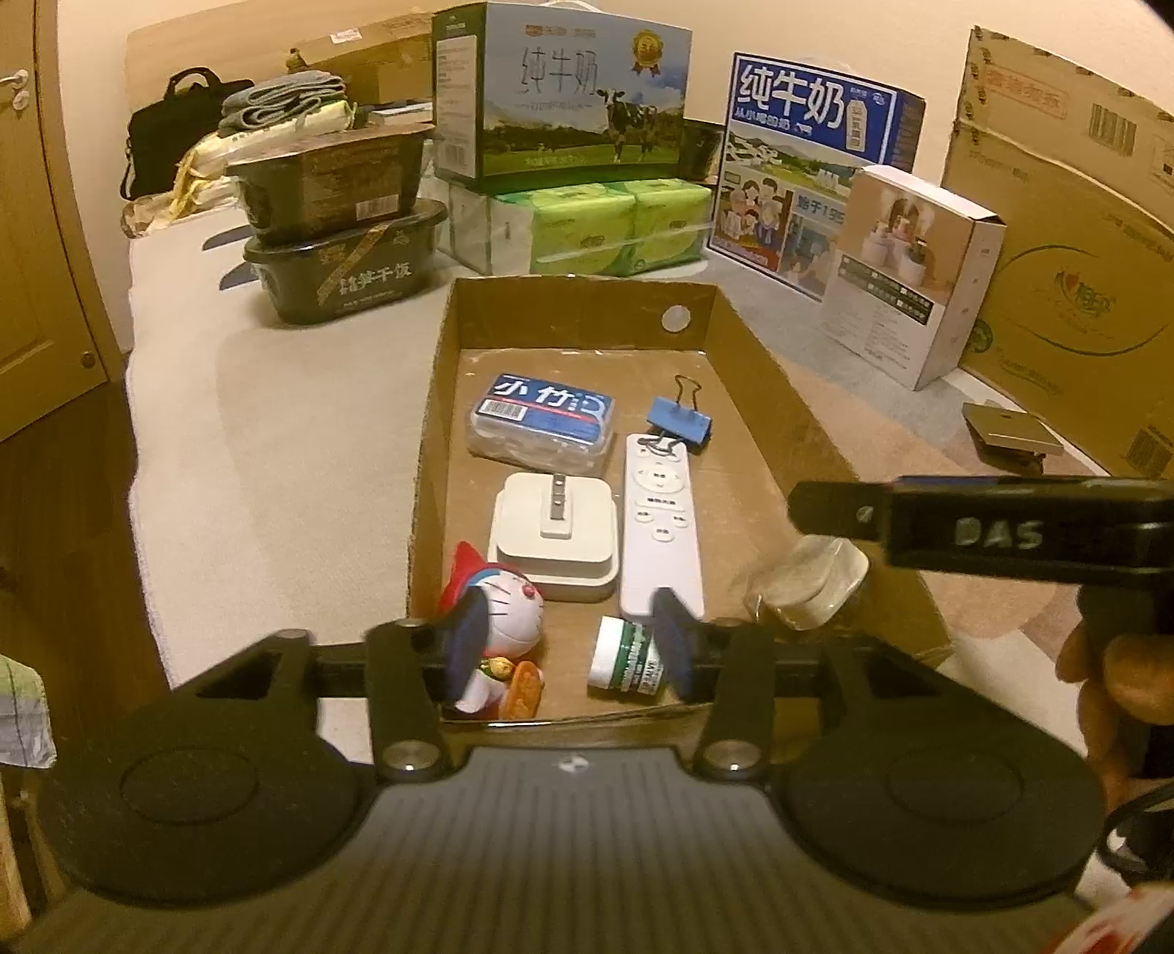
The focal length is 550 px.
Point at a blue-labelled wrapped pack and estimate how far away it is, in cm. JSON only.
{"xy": [543, 422], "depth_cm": 32.0}
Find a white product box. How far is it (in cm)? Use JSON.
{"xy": [910, 271], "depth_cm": 41.1}
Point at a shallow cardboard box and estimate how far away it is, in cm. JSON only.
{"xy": [778, 410], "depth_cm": 33.5}
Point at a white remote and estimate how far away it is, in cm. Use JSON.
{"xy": [660, 524], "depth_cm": 28.5}
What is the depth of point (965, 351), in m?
0.502
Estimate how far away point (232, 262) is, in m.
0.606
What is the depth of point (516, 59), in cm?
40.9
